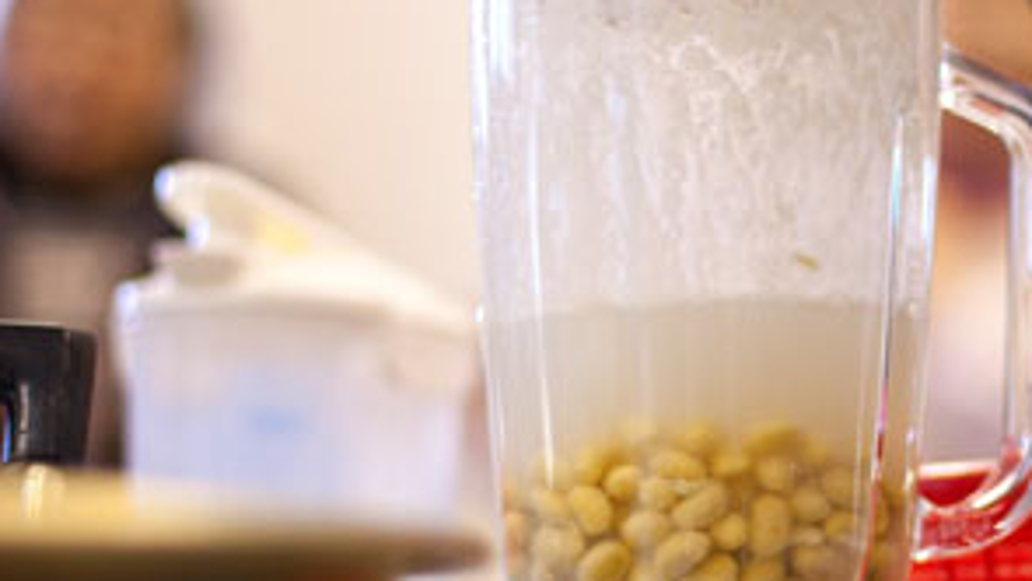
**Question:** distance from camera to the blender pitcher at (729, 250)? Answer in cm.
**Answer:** 101.5 centimetres.

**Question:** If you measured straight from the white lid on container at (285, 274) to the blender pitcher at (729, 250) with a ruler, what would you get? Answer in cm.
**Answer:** 42.0 centimetres.

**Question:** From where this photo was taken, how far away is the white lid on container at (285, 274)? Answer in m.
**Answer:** 1.394 metres.

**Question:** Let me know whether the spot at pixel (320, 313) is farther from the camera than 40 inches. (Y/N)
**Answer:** Y.

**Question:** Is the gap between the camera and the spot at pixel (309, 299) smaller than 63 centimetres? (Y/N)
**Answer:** N.

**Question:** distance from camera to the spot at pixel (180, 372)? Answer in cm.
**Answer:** 139.3 centimetres.

